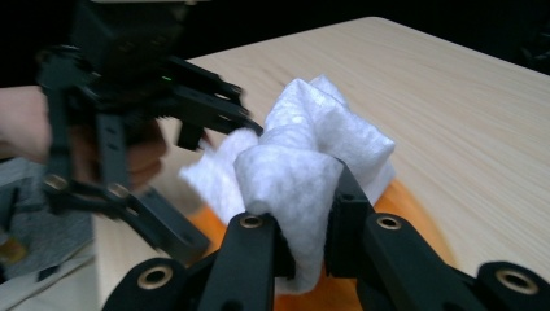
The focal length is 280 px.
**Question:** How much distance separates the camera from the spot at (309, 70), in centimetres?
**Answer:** 44.6 cm from the camera.

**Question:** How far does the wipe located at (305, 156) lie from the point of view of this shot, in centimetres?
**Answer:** Around 7.5 cm.

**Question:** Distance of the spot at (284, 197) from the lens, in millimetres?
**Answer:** 71 mm from the camera.

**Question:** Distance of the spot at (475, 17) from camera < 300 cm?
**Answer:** yes

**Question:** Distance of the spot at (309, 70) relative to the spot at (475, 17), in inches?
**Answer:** ~51.1 in

